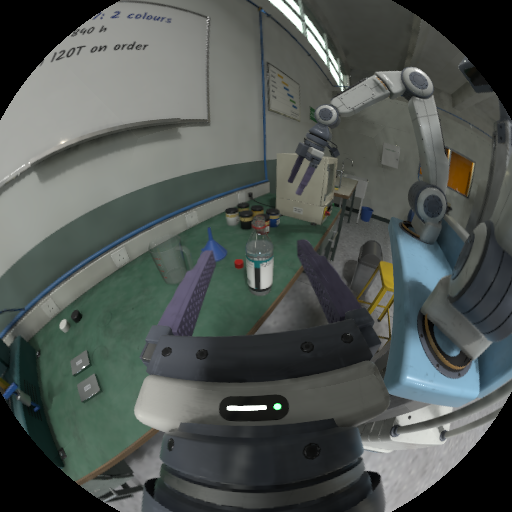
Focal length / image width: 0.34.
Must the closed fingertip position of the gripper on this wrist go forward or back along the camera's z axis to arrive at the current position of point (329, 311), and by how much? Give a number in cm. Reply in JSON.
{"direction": "back", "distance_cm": 8.1}

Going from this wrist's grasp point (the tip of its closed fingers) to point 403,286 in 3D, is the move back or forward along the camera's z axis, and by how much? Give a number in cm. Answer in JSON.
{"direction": "forward", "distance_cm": 4.1}

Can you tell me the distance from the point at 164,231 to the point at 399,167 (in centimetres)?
408.5

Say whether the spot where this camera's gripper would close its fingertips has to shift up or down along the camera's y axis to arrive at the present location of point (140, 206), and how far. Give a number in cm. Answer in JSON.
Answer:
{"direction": "up", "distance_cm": 23.8}

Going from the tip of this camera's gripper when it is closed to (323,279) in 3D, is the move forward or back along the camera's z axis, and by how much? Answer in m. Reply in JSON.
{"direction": "back", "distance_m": 0.066}

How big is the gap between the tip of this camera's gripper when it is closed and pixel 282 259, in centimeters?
52.5

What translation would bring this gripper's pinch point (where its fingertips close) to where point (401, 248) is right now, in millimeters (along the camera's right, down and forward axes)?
(320, -13, 122)

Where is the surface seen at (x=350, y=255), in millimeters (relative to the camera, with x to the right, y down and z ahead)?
(1286, -7, 2139)

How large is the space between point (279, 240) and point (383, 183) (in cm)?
354.9

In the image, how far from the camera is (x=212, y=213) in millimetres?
1053

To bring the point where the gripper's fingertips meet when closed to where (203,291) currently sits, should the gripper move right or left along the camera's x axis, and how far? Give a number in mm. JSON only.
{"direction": "left", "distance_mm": 39}

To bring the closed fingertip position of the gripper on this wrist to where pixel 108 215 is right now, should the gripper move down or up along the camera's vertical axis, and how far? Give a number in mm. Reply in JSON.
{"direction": "up", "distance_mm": 178}

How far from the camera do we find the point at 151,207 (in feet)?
2.466

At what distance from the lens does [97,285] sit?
0.548 meters

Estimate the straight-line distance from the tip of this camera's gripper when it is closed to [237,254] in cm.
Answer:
55.5

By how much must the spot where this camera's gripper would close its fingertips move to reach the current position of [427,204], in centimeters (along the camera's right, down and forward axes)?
(42.7, -12.5, 10.2)

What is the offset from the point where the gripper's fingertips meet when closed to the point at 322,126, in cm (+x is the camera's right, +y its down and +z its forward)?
(17.7, -34.0, 18.2)

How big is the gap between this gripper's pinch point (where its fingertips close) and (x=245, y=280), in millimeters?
431

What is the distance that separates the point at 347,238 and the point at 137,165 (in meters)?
2.781

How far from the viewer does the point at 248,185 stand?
1.264 metres
